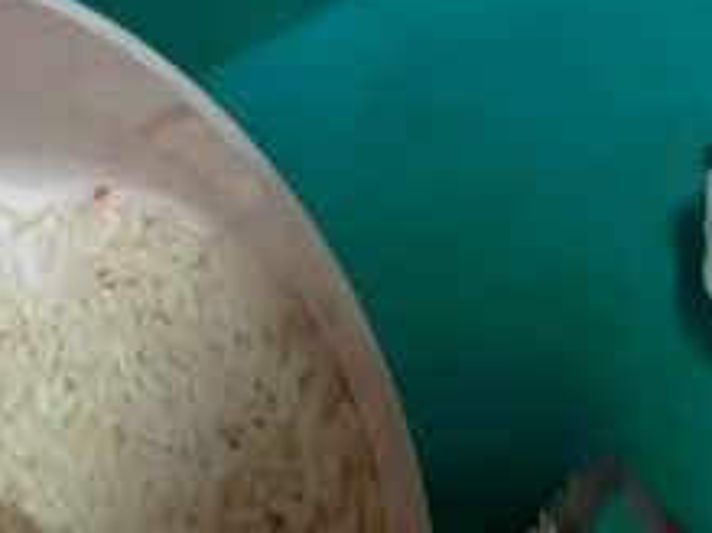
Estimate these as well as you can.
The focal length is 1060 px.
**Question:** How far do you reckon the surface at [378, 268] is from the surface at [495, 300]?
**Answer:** 1.4 centimeters.

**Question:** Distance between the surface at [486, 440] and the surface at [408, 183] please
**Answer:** 3.2 centimeters.

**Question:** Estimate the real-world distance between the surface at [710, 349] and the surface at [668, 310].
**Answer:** 0.6 centimeters.

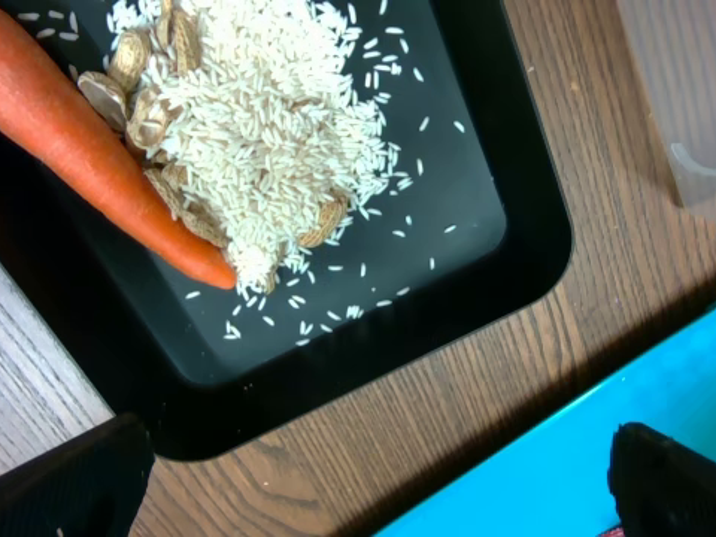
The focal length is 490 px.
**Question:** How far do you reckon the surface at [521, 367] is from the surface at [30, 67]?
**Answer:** 23.9 centimeters.

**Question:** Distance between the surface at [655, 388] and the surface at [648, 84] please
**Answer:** 16.0 centimeters.

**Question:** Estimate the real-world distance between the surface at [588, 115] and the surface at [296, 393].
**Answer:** 17.8 centimeters.

